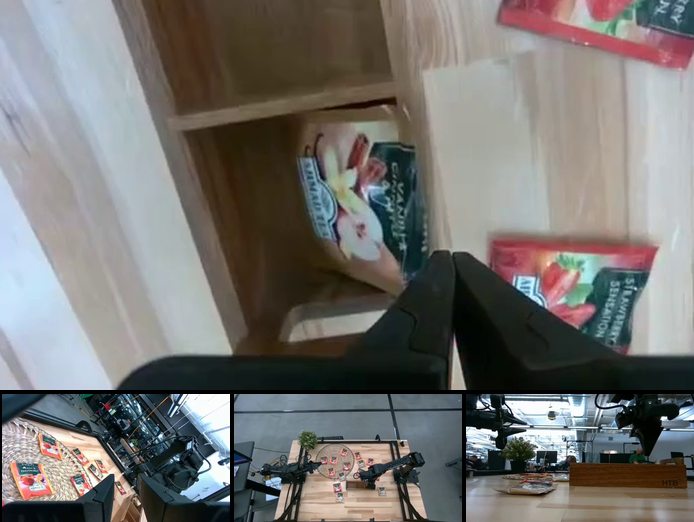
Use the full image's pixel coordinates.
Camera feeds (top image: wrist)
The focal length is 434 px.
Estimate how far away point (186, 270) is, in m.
0.191
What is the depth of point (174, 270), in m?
0.192
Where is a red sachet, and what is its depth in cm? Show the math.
Position in the image: (576, 287)
Endpoints: (490, 253), (638, 298)
Apparent size = sqrt((638 - 490)^2 + (298 - 253)^2) = 155 px
Physical size: about 7.3 cm
Depth = focal length * physical size / apparent size = 434 * 7.3 / 155 = 20.4 cm
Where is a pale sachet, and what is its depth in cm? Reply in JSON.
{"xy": [363, 203], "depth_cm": 14.5}
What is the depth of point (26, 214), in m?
0.182
